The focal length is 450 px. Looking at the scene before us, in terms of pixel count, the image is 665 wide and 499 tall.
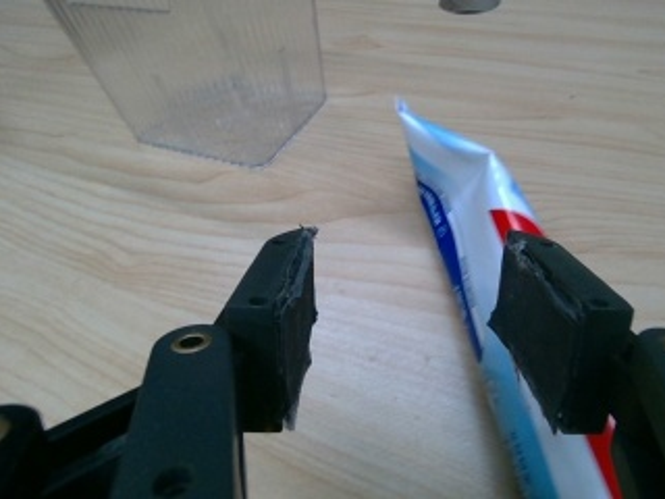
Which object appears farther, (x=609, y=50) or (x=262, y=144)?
(x=609, y=50)

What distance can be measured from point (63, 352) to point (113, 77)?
14.7cm

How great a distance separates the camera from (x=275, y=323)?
0.073m

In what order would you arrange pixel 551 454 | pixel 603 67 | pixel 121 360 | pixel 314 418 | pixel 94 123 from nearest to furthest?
pixel 551 454 → pixel 314 418 → pixel 121 360 → pixel 603 67 → pixel 94 123

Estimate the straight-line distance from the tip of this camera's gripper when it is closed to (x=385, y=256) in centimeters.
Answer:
8.9

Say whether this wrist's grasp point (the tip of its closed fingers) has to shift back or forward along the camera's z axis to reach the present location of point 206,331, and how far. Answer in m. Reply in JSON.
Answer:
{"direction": "back", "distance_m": 0.039}

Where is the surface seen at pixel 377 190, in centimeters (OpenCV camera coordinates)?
(2.3, -3.0, 22.9)

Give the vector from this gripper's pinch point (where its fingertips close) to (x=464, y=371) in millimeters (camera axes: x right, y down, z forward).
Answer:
(29, 37, 48)

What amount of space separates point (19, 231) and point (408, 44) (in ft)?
0.891

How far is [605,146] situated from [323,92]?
6.54 inches

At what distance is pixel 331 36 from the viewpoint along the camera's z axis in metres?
0.352

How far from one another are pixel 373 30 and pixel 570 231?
0.239 m

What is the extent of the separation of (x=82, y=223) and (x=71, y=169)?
55 millimetres

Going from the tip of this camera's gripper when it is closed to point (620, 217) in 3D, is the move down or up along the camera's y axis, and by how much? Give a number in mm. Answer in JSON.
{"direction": "up", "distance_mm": 21}

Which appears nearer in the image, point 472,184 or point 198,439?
point 198,439

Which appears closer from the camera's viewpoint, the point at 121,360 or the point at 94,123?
the point at 121,360

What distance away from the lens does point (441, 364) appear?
16.2cm

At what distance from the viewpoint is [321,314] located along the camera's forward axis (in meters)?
0.185

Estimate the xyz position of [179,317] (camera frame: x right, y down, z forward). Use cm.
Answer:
(-6.4, 2.9, 19.7)

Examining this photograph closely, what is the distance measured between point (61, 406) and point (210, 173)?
0.440 feet

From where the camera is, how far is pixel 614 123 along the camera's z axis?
0.234 meters

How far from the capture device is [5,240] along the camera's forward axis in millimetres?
250

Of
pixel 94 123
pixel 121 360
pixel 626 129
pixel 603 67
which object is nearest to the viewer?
pixel 121 360

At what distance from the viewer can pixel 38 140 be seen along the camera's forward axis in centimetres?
31.3

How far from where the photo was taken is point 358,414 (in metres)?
0.156

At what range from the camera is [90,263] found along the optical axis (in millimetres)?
228

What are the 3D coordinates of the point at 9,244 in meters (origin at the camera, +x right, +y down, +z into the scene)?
(-0.166, -0.003, 0.247)
